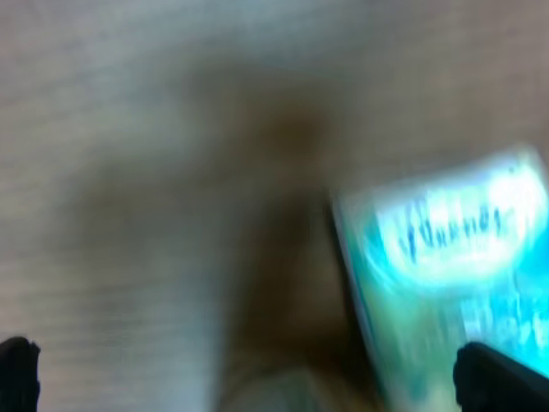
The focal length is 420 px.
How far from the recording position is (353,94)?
0.407 feet

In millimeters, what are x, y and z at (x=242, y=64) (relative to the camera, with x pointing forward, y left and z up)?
(120, 9, 41)

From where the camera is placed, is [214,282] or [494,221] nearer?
[494,221]

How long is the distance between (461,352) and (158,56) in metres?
0.110

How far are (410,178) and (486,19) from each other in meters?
0.050

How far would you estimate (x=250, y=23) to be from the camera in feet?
0.384

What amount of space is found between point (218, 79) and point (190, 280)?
0.065m

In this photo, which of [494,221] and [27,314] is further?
[27,314]

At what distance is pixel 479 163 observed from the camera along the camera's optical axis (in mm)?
132

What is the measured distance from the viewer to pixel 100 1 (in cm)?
11.3

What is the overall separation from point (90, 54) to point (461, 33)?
0.351 ft

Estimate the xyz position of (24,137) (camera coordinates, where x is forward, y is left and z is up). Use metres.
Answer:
(0.121, 0.075, 0.021)

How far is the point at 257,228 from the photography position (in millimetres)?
133

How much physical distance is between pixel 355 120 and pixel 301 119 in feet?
0.053

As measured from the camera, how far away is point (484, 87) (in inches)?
4.96

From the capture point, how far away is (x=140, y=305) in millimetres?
138

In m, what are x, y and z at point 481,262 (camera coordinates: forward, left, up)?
(0.113, -0.055, -0.015)

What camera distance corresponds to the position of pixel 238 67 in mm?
120

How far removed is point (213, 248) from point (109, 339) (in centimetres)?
5.0

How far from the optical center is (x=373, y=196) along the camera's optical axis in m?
0.132

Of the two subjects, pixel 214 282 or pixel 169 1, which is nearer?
pixel 169 1
